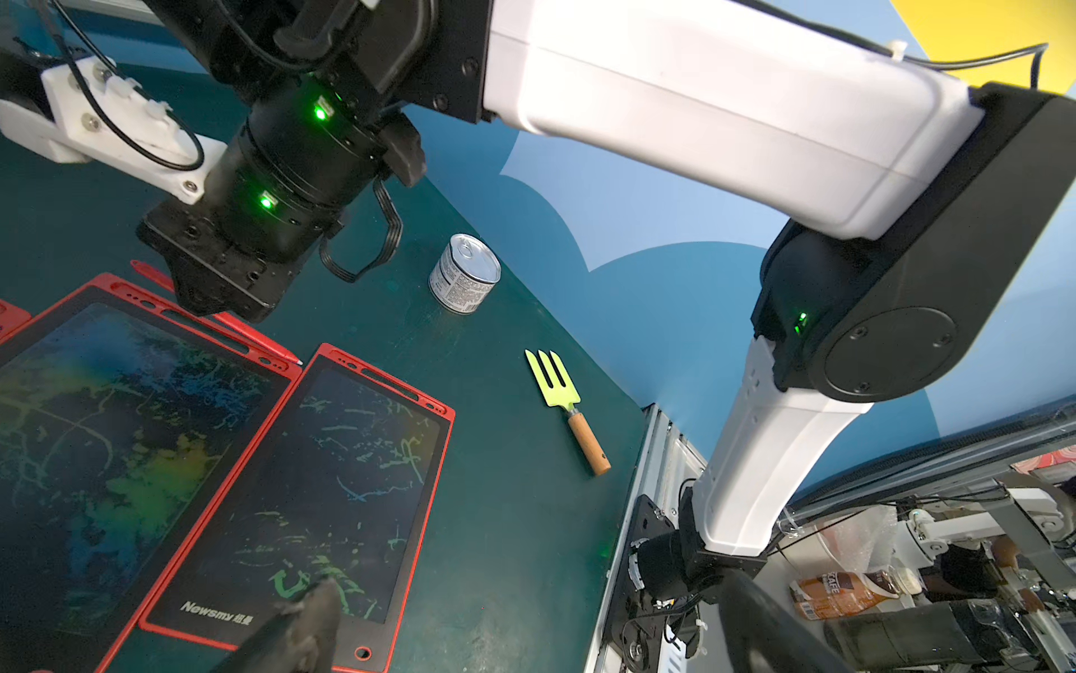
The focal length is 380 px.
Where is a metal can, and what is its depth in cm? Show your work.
Location: (465, 276)
Opposite edges: (447, 307), (483, 243)
Size in pixels = sqrt((483 - 447)^2 + (307 - 243)^2) = 73 px
Real size ≈ 8.9 cm
Depth = focal length * real size / size in pixels = 380 * 8.9 / 73 = 46.3 cm
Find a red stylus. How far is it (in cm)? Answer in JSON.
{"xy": [143, 270], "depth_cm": 28.9}
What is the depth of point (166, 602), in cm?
21.1
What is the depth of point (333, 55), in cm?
14.4
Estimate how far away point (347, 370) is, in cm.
34.8
